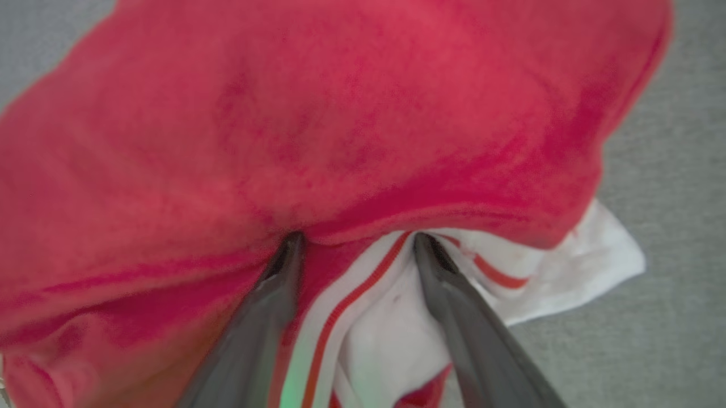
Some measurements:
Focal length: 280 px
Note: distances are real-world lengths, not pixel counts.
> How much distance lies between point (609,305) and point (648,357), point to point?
2.1 cm
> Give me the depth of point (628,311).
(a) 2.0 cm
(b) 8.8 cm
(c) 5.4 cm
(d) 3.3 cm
(b)
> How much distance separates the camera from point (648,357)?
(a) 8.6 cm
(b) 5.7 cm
(a)
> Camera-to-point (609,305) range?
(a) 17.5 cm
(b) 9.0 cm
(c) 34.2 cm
(b)
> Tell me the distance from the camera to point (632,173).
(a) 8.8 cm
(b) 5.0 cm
(a)
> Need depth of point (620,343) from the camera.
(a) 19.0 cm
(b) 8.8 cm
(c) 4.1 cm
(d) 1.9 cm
(b)
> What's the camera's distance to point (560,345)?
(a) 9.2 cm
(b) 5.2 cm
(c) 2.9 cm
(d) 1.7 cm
(a)
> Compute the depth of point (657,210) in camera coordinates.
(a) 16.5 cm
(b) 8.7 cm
(b)
